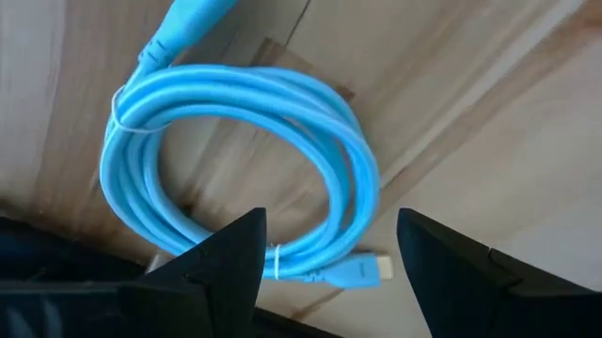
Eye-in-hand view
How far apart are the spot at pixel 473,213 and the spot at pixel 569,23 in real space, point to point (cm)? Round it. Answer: I get 11 cm.
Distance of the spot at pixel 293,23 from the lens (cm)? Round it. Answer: Roughly 12 cm from the viewpoint.
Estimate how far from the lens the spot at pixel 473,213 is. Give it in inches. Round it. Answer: Maybe 7 in.
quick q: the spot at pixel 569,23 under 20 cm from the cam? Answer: yes
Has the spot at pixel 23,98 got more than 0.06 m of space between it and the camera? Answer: yes
